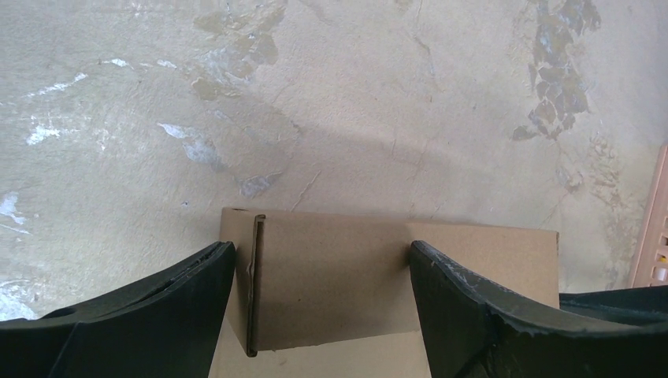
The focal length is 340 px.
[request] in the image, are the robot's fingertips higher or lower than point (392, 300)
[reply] Higher.
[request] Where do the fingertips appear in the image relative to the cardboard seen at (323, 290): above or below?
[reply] Above.
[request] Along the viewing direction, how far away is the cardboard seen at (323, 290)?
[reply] 135 mm.
